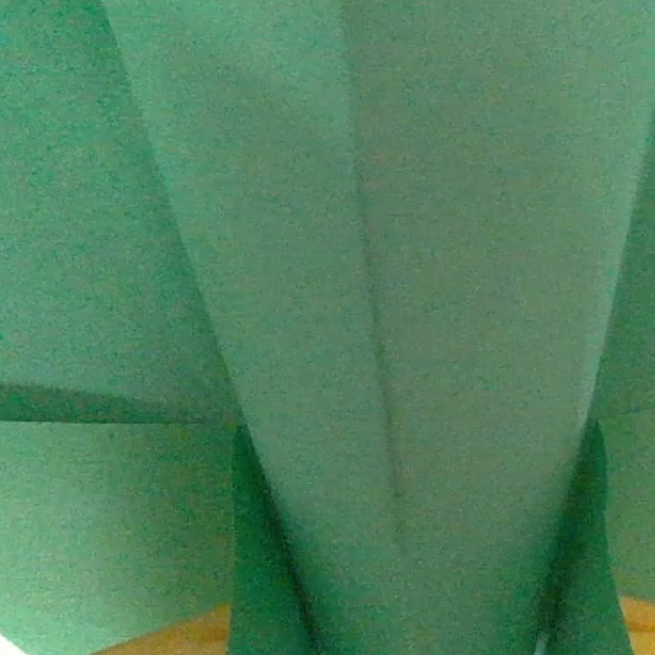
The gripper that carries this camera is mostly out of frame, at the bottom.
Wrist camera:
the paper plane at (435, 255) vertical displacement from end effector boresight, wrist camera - up 2.2 in
